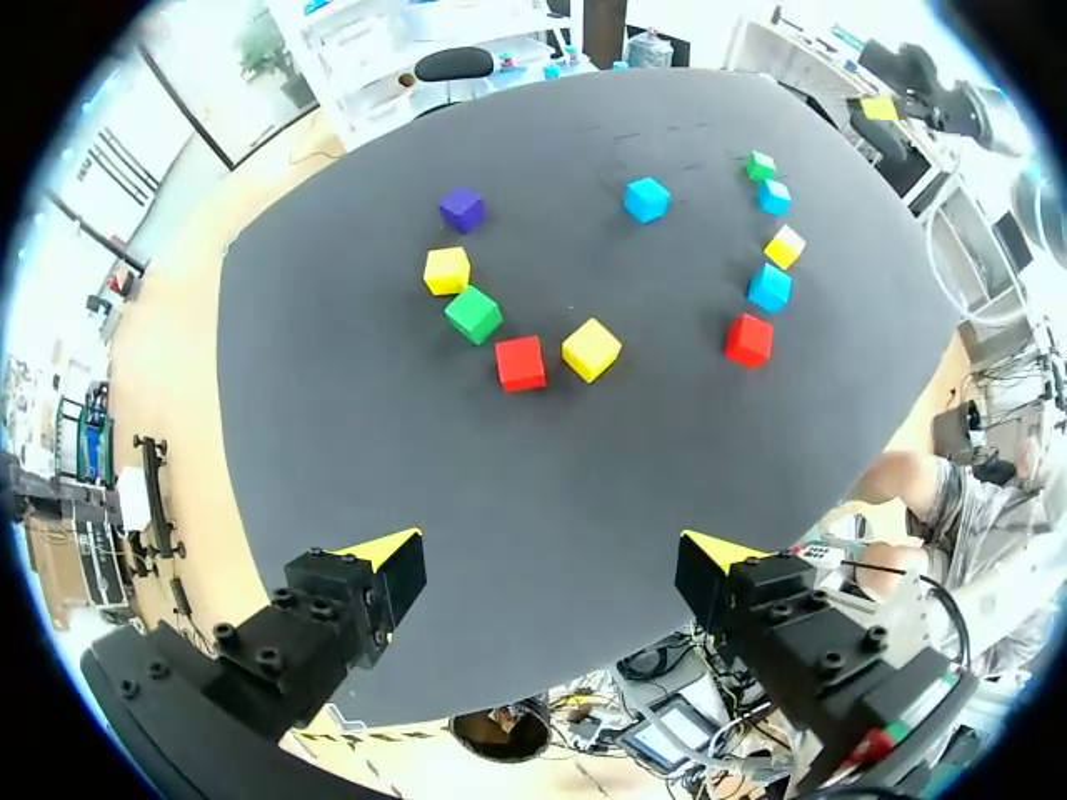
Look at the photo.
<question>The blue cube at <646, 200> is the destination. Which way should the purple cube at <460, 207> be pushed: left or right?
[1] left
[2] right</question>
<answer>2</answer>
<question>I'm curious, is the green cube at <475, 315> narrower than 2 inches?
[1] Yes
[2] No</question>
<answer>1</answer>
<question>Going by the photo, to move the blue cube at <646, 200> to where the green cube at <475, 315> is, would you go right or left?
[1] right
[2] left</question>
<answer>2</answer>
